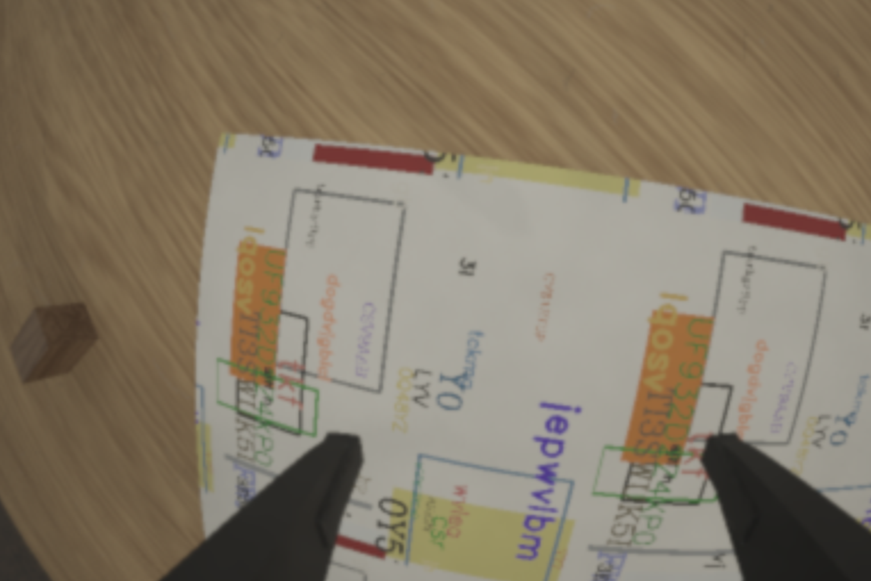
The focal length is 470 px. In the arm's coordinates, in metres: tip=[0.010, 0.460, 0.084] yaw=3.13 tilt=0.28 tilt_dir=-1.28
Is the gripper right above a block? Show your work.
Block: pixel (53, 340)
Spot straight below the gripper: (539, 403)
Error right in the picture ≈ -0.202 m
Error up in the picture ≈ 0.004 m
Picture right, in the arm's axes = (cos(yaw), sin(yaw)) = (cos(3.13), sin(3.13)) = (-1.000, 0.012)
Picture up, in the arm's axes = (-sin(yaw), cos(yaw)) = (-0.012, -1.000)
Move = error right × picture right + error up × picture up = -0.202 × (-1.000, 0.012) + 0.004 × (-0.012, -1.000) = (0.202, -0.006) m
New position = tip + move = (0.010, 0.460) + (0.202, -0.006) = (0.212, 0.454) m
Length of the move = √(0.202² + (-0.006)²) = 0.202 m
Lined up (within 0.02 m)? 0.202 ≥ 0.02, so no
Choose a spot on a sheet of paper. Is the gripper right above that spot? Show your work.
Sheet of paper: pixel (548, 390)
Spot straight below the gripper: (539, 403)
Error right in the picture ≈ 0.002 m
Error up in the picture ≈ 0.004 m
Picture right, in the arm's axes = (cos(yaw), sin(yaw)) = (cos(3.13), sin(3.13)) = (-1.000, 0.012)
Picture up, in the arm's axes = (-sin(yaw), cos(yaw)) = (-0.012, -1.000)
Move = error right × picture right + error up × picture up = 0.002 × (-1.000, 0.012) + 0.004 × (-0.012, -1.000) = (-0.002, -0.004) m
New position = tip + move = (0.010, 0.460) + (-0.002, -0.004) = (0.008, 0.456) m
Length of the move = √((-0.002)² + (-0.004)²) = 0.004 m
Lined up (within 0.02 m)? 0.004 < 0.02, so yes
